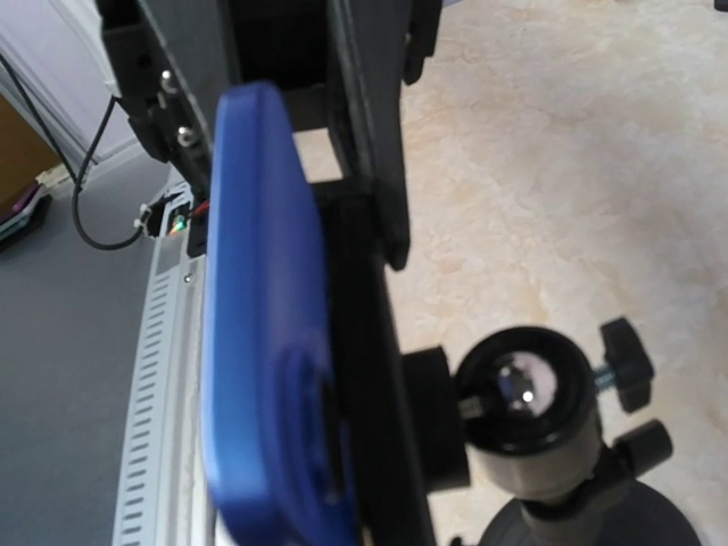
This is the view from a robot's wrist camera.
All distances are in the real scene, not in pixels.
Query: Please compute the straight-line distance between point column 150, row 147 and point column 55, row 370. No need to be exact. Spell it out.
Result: Two hundred thirty-one millimetres.
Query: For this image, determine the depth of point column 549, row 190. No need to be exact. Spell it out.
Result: Four hundred five millimetres.
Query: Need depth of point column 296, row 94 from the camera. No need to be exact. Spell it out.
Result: One hundred seventy-five millimetres.
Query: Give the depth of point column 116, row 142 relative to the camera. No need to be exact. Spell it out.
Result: Seven hundred sixty-seven millimetres.
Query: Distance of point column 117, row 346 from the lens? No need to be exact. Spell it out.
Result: Four hundred ninety-five millimetres.
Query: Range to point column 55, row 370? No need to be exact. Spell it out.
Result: Five hundred fourteen millimetres.
